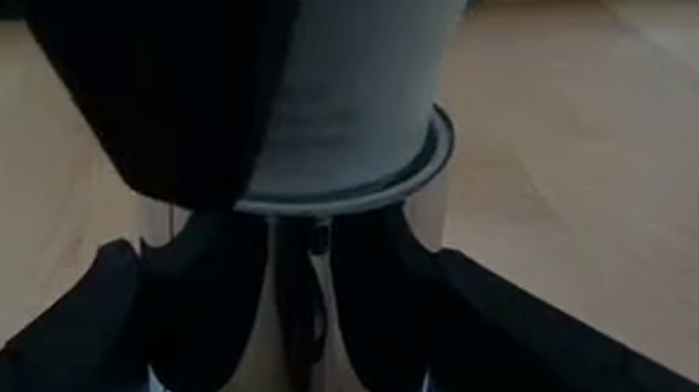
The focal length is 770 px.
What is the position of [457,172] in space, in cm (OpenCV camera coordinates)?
(3.2, -0.8, 24.5)

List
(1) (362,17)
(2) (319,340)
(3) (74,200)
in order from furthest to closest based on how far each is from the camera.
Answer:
1. (3) (74,200)
2. (2) (319,340)
3. (1) (362,17)

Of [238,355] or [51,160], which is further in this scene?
[51,160]

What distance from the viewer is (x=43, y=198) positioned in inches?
8.53

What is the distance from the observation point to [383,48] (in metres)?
0.07

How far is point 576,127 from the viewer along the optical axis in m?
0.27

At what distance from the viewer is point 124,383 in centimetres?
7.7

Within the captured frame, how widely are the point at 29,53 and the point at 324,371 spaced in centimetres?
26.7

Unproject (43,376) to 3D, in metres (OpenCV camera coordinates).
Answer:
(-0.027, 0.016, 0.066)

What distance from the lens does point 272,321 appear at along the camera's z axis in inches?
3.27

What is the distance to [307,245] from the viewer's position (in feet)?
0.26

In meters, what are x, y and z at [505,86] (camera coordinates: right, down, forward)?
(0.057, -0.041, 0.299)

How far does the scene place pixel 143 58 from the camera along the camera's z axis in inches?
2.25

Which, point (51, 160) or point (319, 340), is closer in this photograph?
point (319, 340)

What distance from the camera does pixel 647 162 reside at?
9.98 inches

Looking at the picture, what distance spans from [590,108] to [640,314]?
0.11 m

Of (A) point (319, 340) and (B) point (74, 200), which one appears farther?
(B) point (74, 200)

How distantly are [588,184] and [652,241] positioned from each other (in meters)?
0.03

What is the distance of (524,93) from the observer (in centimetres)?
29.3

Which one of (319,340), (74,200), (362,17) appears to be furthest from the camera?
(74,200)

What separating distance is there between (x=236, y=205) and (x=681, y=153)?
0.711 ft
